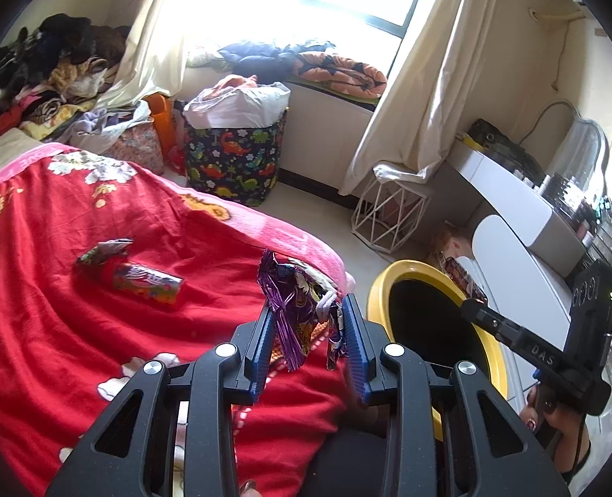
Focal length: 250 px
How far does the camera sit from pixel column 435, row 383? 64 millimeters.
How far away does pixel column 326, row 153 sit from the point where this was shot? 1407 millimeters.
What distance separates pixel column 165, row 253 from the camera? 260 millimeters.
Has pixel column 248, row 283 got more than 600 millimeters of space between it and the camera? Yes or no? No.
